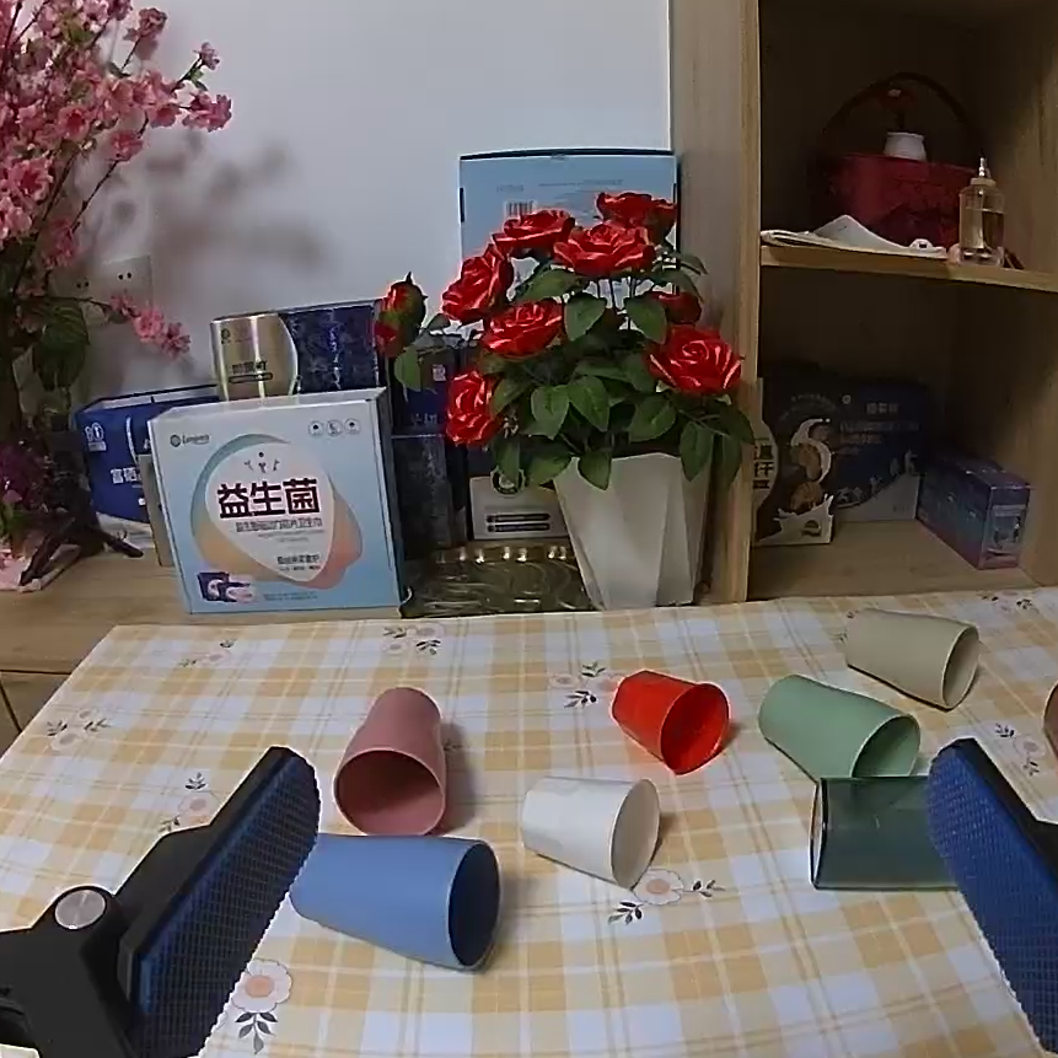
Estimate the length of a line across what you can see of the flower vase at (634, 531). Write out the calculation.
Physical size ≈ 13.0 cm
Edges: (571, 536), (703, 526)
Apparent size = √((703 - 571)² + (536 - 526)²) = 132 px
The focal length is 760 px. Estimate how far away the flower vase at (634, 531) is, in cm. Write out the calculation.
Depth = focal length · physical size / apparent size = 760 · 13.0 / 132 = 74.8 cm
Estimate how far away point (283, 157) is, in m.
0.86
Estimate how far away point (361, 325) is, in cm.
79.1
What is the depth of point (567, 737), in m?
0.55
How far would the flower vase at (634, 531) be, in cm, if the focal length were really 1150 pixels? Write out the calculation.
Depth = focal length · physical size / apparent size = 1150 · 13.0 / 132 = 113.3 cm
